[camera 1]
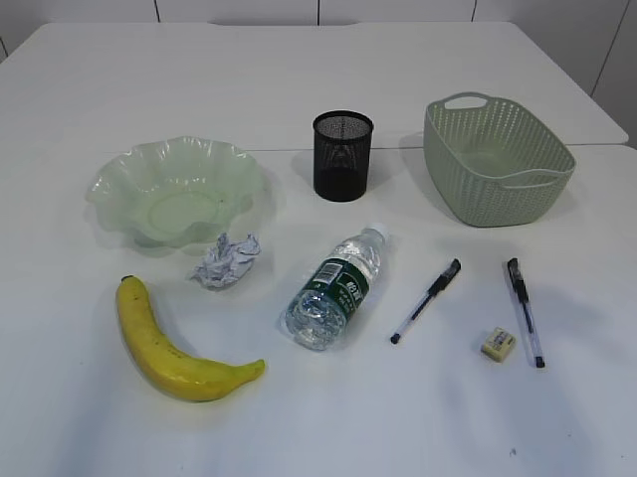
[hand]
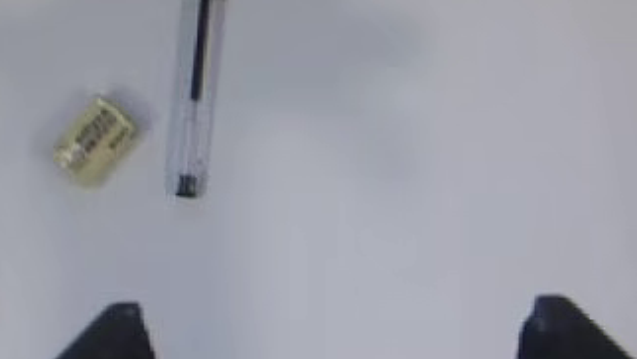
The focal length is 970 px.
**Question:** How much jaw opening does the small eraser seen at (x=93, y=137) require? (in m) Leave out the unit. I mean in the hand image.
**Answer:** 0.023

